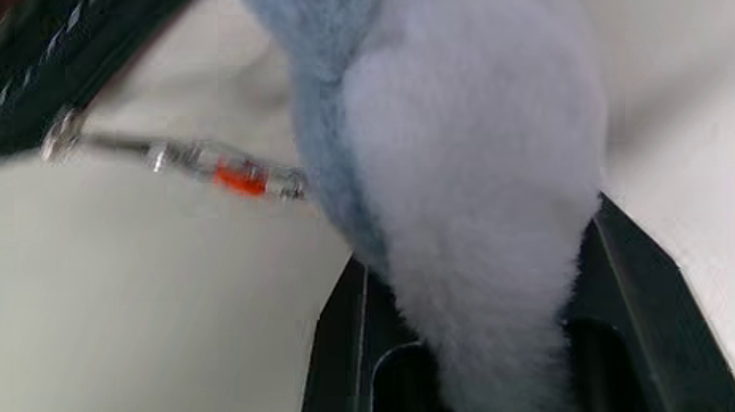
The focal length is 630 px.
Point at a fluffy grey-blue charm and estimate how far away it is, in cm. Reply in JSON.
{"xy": [454, 159], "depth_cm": 6.0}
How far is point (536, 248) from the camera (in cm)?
6.3
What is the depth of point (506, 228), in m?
0.06
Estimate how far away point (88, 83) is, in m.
0.15
